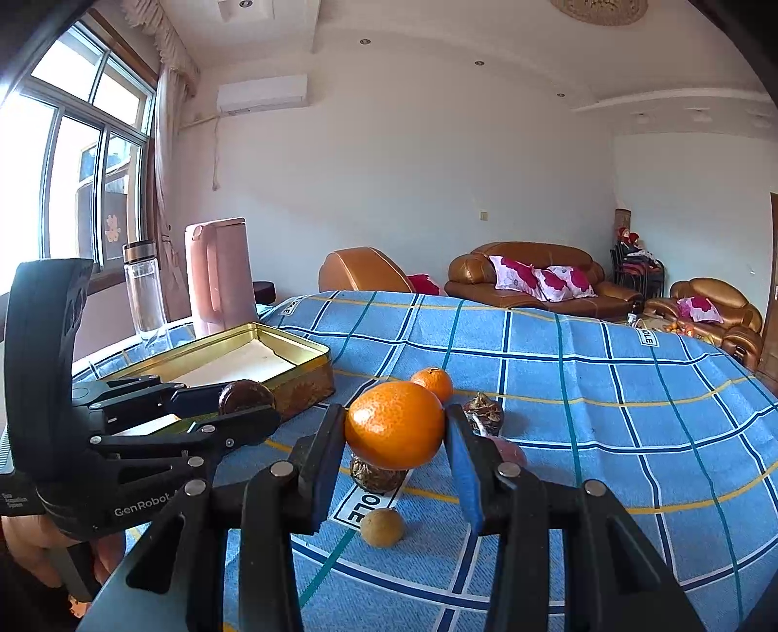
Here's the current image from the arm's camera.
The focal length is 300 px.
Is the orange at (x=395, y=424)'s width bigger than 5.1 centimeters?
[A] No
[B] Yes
A
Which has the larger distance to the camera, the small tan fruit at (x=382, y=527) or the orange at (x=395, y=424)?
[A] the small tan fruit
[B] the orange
A
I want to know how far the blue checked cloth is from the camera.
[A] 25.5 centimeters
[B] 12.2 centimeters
A
